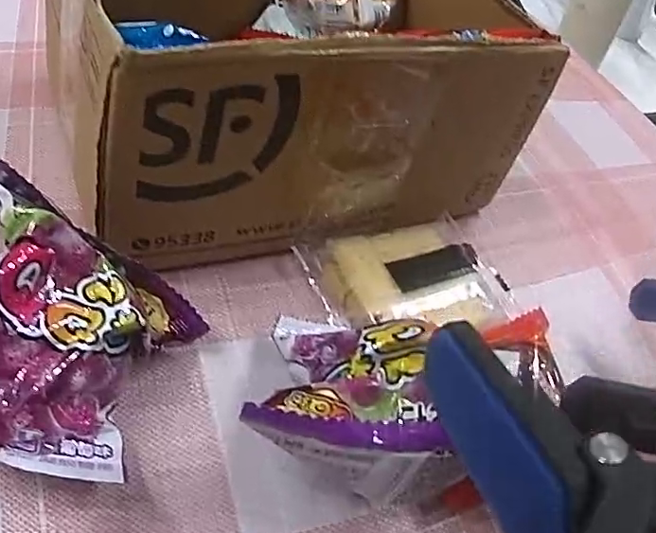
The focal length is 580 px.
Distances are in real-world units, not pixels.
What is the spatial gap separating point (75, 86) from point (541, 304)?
0.306 m

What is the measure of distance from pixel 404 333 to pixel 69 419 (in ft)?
0.430

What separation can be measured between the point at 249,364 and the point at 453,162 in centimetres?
16.0

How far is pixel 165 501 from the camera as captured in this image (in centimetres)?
22.3

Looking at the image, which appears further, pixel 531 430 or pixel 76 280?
pixel 76 280

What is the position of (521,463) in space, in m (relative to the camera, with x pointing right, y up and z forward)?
(0.032, -0.032, 0.086)

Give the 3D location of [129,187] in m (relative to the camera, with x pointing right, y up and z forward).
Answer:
(-0.084, 0.033, 0.236)

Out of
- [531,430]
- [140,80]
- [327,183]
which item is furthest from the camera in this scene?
[327,183]

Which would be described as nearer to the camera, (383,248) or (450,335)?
(450,335)

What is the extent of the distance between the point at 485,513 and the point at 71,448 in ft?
0.620

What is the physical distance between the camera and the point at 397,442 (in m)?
0.191

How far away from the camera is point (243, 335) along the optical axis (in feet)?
0.943

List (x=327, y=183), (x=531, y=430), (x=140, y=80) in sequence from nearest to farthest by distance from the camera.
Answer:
(x=531, y=430), (x=140, y=80), (x=327, y=183)

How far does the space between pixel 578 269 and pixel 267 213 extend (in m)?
0.238

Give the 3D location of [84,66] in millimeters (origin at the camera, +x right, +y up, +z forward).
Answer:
(-107, 88, 232)

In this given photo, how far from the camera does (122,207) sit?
244mm

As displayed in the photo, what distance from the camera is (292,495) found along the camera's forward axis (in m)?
0.242

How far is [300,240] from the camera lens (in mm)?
322

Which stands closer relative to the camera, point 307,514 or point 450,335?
point 450,335

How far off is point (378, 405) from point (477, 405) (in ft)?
0.343

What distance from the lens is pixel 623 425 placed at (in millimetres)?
250

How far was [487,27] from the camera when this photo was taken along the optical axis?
341 mm

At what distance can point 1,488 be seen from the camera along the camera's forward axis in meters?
0.201
